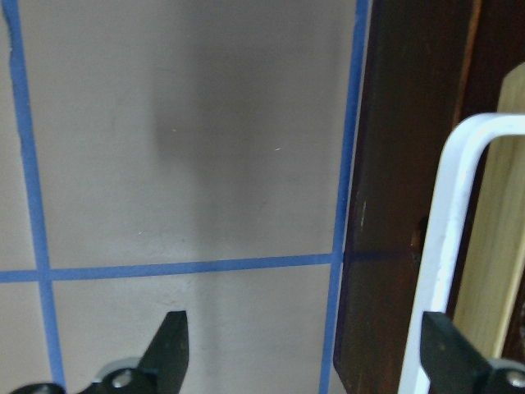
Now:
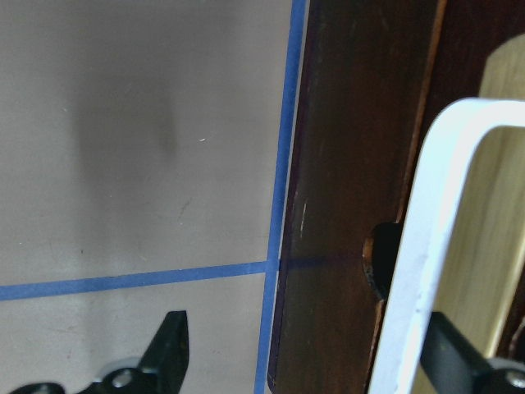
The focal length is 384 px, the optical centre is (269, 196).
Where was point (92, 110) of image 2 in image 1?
[192, 129]
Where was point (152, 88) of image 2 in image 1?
[237, 109]
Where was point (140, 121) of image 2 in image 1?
[228, 136]
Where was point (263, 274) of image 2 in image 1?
[329, 265]
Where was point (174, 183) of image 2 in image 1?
[254, 186]
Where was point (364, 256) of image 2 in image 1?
[412, 245]
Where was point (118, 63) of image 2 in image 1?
[212, 91]
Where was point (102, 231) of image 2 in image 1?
[198, 224]
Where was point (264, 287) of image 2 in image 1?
[330, 277]
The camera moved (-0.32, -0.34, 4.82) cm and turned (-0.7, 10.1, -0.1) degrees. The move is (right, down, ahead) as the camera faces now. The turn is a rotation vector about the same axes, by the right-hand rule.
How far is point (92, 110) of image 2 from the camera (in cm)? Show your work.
Match in image 1: (192, 129)
Lens distortion: small
With the camera's turn undone = (192, 129) rotated by (0.7, -10.1, 0.1) degrees = (118, 120)
Shift in x = 118 − 92 = 26 px
Pixels from centre = 118 − 269 = -151 px
Depth = (focal length × move right − pixels from centre × move ahead) ÷ shift = (384 × (-0.32) − (-151) × 4.82) ÷ 26 = (-122.88 − (-727.82)) ÷ 26 = 604.94 ÷ 26 = 23.3 cm
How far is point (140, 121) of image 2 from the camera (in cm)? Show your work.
Match in image 1: (228, 136)
Lens distortion: small
With the camera's turn undone = (228, 136) rotated by (0.7, -10.1, 0.1) degrees = (157, 129)
Shift in x = 157 − 140 = 17 px
Pixels from centre = 157 − 269 = -112 px
Depth = (focal length × move right − pixels from centre × move ahead) ÷ shift = (384 × (-0.32) − (-112) × 4.82) ÷ 17 = (-122.88 − (-539.84)) ÷ 17 = 416.96 ÷ 17 = 24.5 cm
